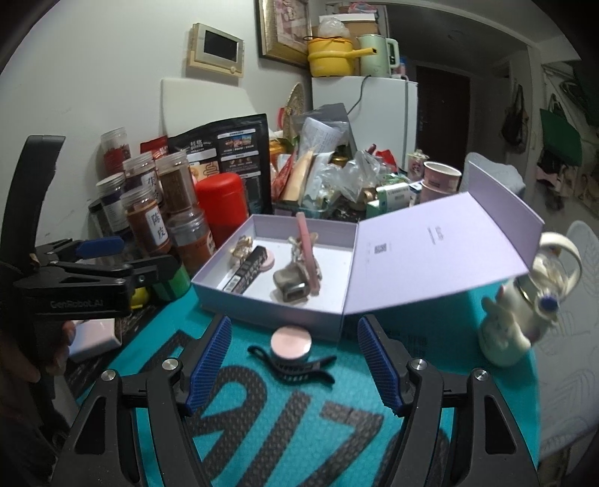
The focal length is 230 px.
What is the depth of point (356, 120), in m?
0.927
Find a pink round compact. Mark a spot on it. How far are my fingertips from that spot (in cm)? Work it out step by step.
Where the fingertips would meet: at (296, 319), depth ≈ 12.9 cm
Pink round compact: at (290, 342), depth ≈ 26.9 cm
Forward = object depth − fingertip depth = 26.9 − 12.9 = 14.0 cm
Right of the fingertips ≈ -0.6 cm
Down from the fingertips ≈ 7.0 cm
Distance = √(forward² + right² + down²) = √(14.0² + (-0.6)² + 7.0²) = 15.7 cm
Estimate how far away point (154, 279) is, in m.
0.133
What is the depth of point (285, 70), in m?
0.808
